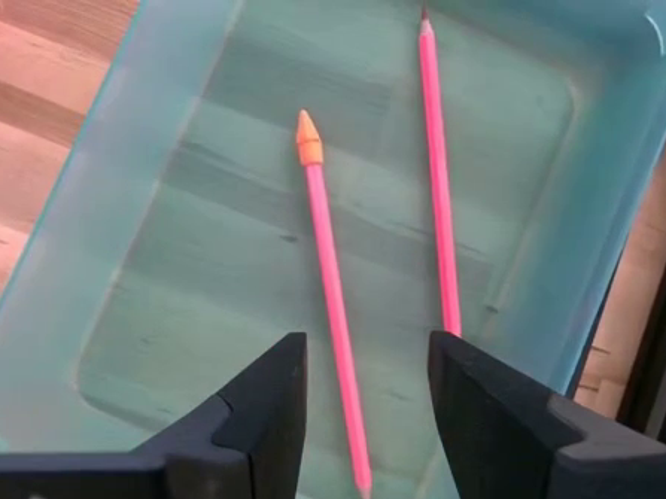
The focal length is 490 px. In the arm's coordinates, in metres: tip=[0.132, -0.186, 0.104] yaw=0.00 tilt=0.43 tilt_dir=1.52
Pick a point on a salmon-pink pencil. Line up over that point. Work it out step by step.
Salmon-pink pencil: at (307, 134)
Going straight down, the gripper lands at: (344, 326)
Gap right in the picture: about -0.017 m
Gap up in the picture: about 0.089 m
Picture right, in the arm's axes = (cos(yaw), sin(yaw)) = (cos(0.00), sin(0.00)) = (1.000, 0.000)
Picture up, in the arm's axes = (-sin(yaw), cos(yaw)) = (0.000, 1.000)
Move = gap right * picture right + gap up * picture up = -0.017 * (1.000, 0.000) + 0.089 * (0.000, 1.000) = (-0.017, 0.089) m
New position = tip + move = (0.132, -0.186) + (-0.017, 0.089) = (0.115, -0.097) m
Length of the move = sqrt((-0.017)^2 + 0.089^2) = 0.091 m
Lined up to begin with (within 0.02 m)? 0.091 >= 0.02, so no
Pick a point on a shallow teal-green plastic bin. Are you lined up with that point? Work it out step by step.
Shallow teal-green plastic bin: at (164, 282)
Going straight down, the gripper lands at: (344, 326)
Gap right in the picture: about -0.083 m
Gap up in the picture: about 0.020 m
Picture right, in the arm's axes = (cos(yaw), sin(yaw)) = (cos(0.00), sin(0.00)) = (1.000, 0.000)
Picture up, in the arm's axes = (-sin(yaw), cos(yaw)) = (0.000, 1.000)
Move = gap right * picture right + gap up * picture up = -0.083 * (1.000, 0.000) + 0.020 * (0.000, 1.000) = (-0.083, 0.020) m
New position = tip + move = (0.132, -0.186) + (-0.083, 0.020) = (0.049, -0.166) m
Length of the move = sqrt((-0.083)^2 + 0.020^2) = 0.085 m
Lined up (within 0.02 m)? 0.085 >= 0.02, so no
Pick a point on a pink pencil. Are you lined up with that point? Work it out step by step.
Pink pencil: at (426, 39)
Going straight down, the gripper lands at: (344, 326)
Gap right in the picture: about 0.040 m
Gap up in the picture: about 0.137 m
Picture right, in the arm's axes = (cos(yaw), sin(yaw)) = (cos(0.00), sin(0.00)) = (1.000, 0.000)
Picture up, in the arm's axes = (-sin(yaw), cos(yaw)) = (0.000, 1.000)
Move = gap right * picture right + gap up * picture up = 0.040 * (1.000, 0.000) + 0.137 * (0.000, 1.000) = (0.040, 0.137) m
New position = tip + move = (0.132, -0.186) + (0.040, 0.137) = (0.172, -0.049) m
Length of the move = sqrt(0.040^2 + 0.137^2) = 0.143 m
Lined up (within 0.02 m)? 0.143 >= 0.02, so no
